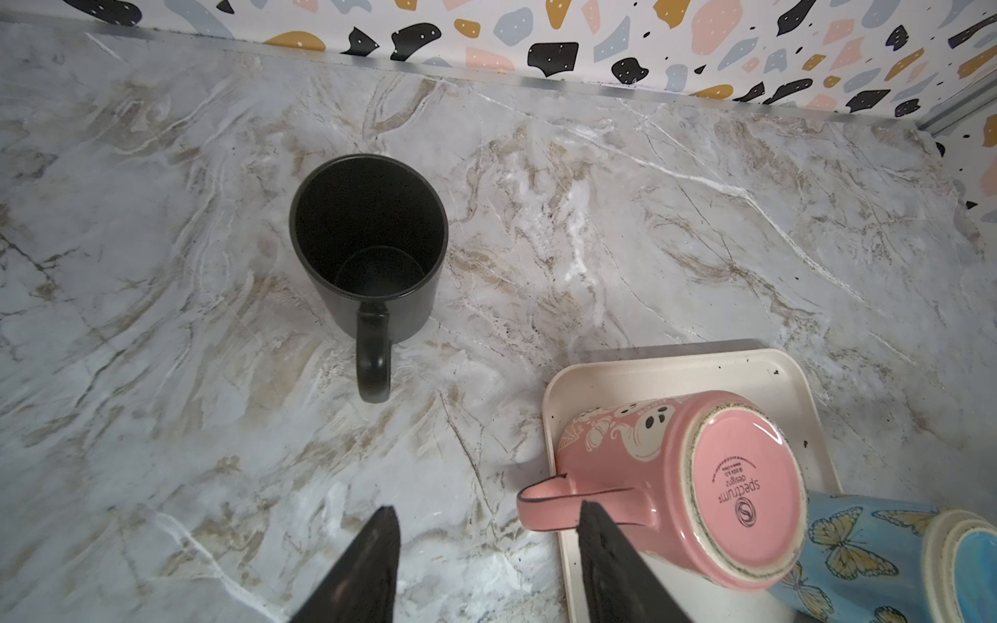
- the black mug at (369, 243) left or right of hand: left
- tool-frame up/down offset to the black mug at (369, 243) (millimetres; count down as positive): -21
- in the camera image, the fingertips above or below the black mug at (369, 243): below
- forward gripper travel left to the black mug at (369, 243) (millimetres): 207
